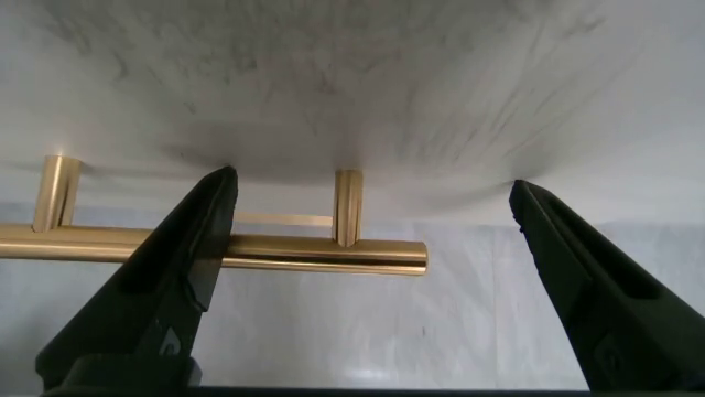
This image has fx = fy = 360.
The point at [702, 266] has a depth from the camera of 22.7 inches.
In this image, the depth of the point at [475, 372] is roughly 21.0 inches.
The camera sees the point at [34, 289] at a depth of 18.2 inches.
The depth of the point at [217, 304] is 19.2 inches.
